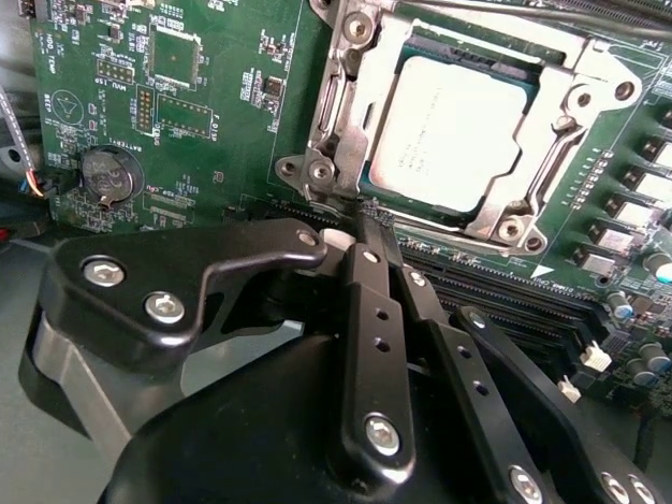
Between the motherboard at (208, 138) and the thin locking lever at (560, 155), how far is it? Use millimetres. 120 mm
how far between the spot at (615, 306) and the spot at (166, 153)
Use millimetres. 177 mm
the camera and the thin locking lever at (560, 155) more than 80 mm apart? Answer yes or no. Yes
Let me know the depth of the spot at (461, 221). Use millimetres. 152 mm
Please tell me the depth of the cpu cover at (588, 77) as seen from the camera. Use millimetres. 123 mm
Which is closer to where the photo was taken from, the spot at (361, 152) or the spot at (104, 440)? The spot at (104, 440)
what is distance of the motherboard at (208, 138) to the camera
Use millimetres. 153 mm
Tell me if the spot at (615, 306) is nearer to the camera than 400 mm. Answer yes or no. Yes
